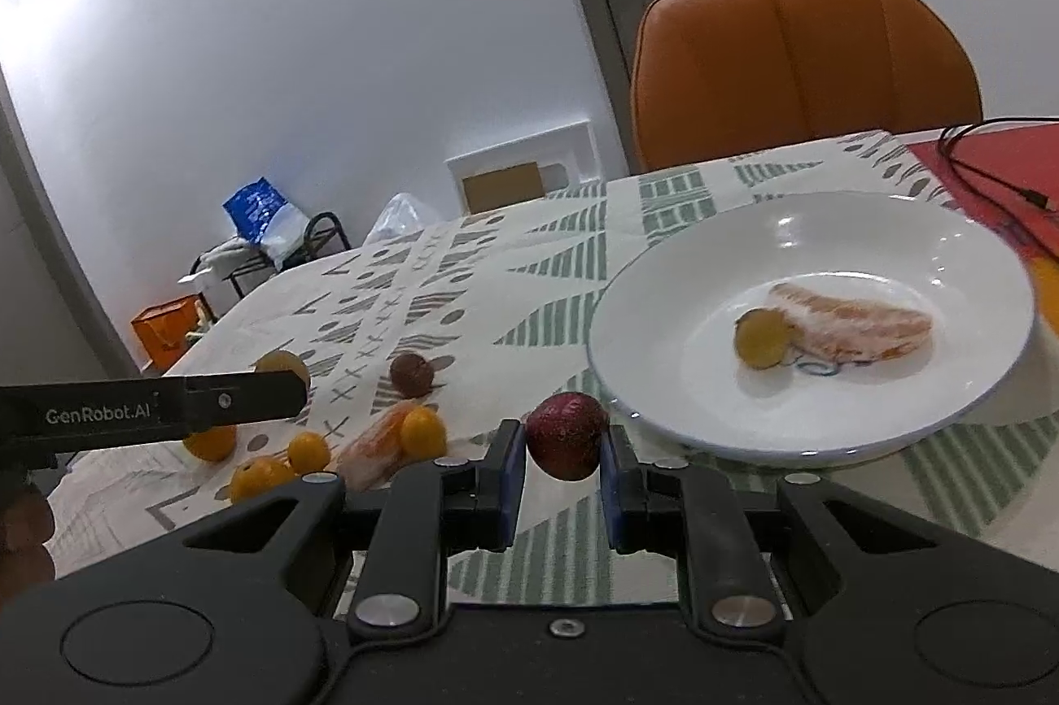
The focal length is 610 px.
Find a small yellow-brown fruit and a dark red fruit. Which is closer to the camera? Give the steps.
Small yellow-brown fruit: at (762, 339), depth ≈ 26.1 cm
Dark red fruit: at (564, 433), depth ≈ 13.1 cm
Compare the depths: 13.1 < 26.1
Answer: dark red fruit
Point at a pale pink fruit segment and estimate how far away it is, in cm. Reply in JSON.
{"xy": [850, 319], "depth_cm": 24.8}
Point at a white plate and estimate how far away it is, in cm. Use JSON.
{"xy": [964, 396], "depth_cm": 17.9}
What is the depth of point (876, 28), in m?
0.682
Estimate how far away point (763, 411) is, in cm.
24.6
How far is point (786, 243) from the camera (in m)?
0.327
